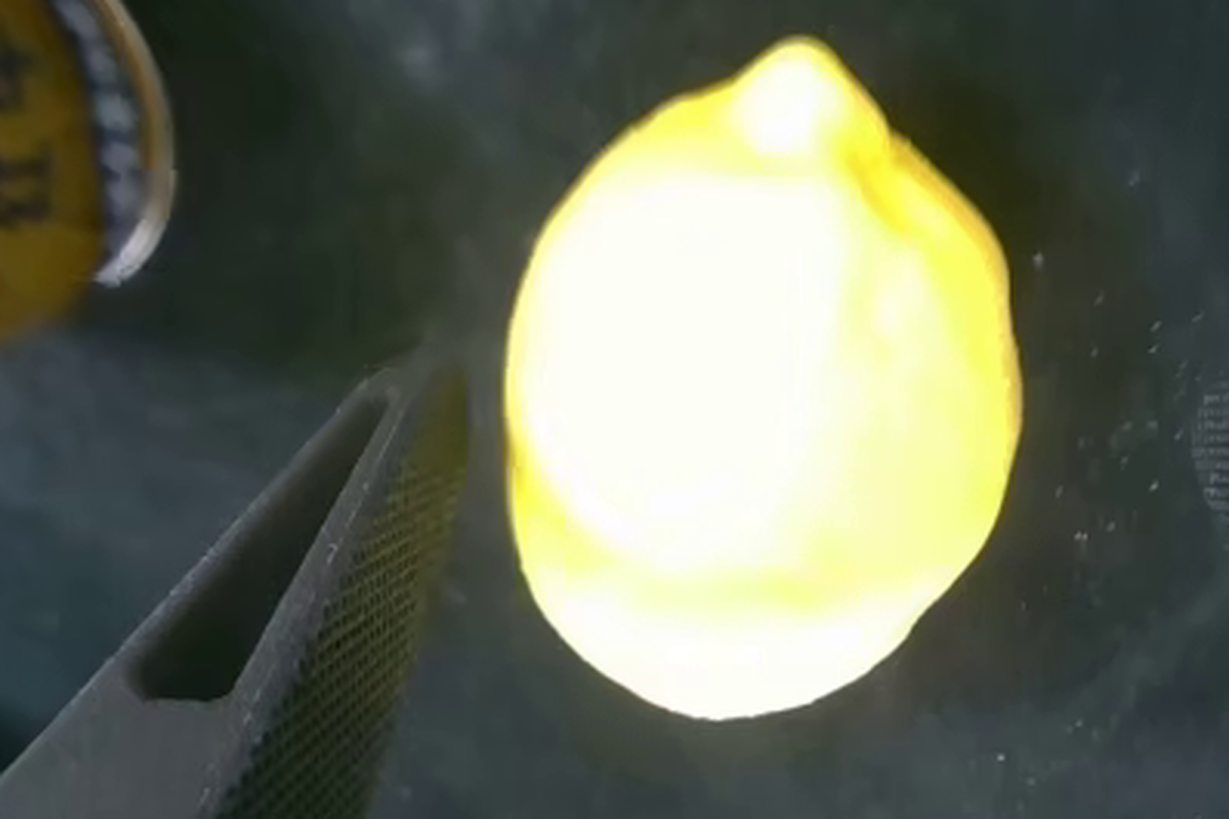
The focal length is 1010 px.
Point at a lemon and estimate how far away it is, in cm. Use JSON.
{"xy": [764, 381], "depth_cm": 9.7}
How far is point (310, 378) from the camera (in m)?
0.165
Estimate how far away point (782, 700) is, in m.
0.123
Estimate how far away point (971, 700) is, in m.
0.185
